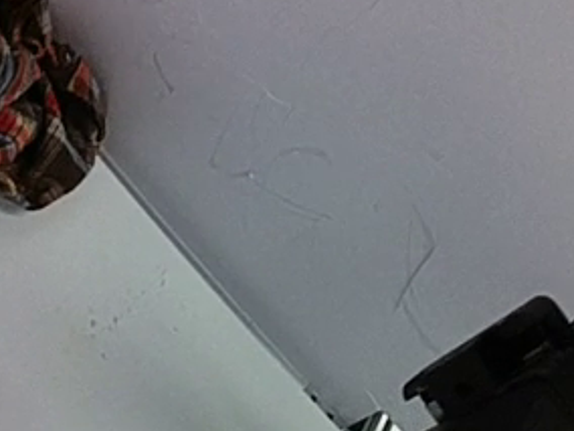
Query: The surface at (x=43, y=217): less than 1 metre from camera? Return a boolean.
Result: true
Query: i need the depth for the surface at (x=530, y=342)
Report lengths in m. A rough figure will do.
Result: Close to 0.19 metres.
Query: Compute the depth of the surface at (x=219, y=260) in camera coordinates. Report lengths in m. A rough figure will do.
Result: The depth is 0.76 metres.
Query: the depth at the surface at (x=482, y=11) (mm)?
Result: That's 560 millimetres.
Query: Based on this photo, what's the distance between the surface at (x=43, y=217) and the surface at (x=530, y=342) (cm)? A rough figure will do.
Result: That's roughly 55 centimetres.
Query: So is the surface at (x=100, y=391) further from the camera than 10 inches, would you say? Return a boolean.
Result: true
